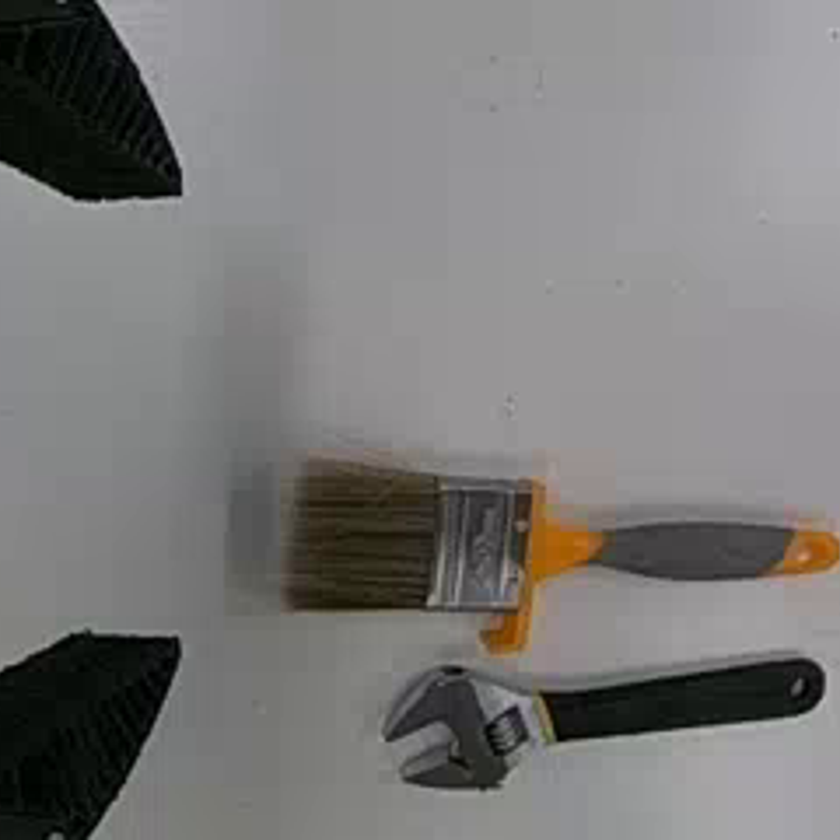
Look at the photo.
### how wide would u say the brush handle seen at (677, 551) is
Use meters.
about 0.022m

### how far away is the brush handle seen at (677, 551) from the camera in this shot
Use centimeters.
about 29.5cm

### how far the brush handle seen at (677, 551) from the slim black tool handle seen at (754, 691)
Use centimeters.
about 7.9cm

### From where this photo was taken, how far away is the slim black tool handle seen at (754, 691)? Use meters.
about 0.319m

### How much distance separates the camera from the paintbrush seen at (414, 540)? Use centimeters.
about 26.6cm

